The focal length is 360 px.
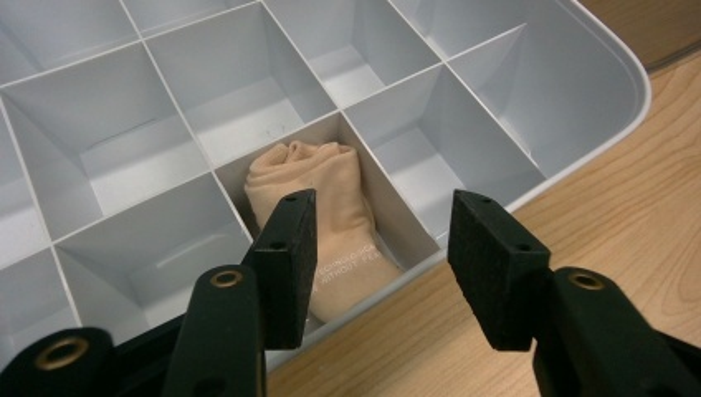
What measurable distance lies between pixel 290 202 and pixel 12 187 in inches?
7.42

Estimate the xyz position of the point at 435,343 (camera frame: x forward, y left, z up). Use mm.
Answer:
(181, -43, -73)

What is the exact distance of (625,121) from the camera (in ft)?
0.509

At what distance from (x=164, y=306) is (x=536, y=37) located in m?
0.239

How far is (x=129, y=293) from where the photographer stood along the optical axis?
0.168 metres

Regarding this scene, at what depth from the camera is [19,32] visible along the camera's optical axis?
0.203 meters

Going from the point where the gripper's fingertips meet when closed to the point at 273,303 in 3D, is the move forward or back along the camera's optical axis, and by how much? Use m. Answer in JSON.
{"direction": "back", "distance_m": 0.039}

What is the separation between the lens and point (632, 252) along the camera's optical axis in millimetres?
209

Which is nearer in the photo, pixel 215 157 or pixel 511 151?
pixel 511 151

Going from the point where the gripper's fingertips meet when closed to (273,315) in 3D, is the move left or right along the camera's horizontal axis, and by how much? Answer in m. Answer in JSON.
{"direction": "left", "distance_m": 0.026}

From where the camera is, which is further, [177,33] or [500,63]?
[500,63]

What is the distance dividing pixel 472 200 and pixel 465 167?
0.392 ft

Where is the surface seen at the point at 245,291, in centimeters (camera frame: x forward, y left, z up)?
(6.4, 1.9, -1.7)

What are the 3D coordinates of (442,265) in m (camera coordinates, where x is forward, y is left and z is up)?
(0.197, -0.050, -0.036)

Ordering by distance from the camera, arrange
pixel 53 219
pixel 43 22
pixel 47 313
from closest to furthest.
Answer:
pixel 53 219 < pixel 47 313 < pixel 43 22

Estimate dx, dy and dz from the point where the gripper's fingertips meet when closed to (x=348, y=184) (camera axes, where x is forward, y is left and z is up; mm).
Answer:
(51, 11, 14)

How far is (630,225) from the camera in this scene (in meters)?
0.216

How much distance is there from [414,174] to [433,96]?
0.045m

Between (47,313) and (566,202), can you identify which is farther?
(566,202)

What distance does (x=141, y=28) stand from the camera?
232 mm

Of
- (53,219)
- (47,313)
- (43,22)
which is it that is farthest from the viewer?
(43,22)

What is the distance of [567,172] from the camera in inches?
5.21

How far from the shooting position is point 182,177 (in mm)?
200

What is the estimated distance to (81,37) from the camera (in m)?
0.219

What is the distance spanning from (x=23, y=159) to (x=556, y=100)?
0.831 feet

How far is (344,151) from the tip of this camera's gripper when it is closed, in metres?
0.061

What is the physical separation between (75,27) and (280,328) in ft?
0.799
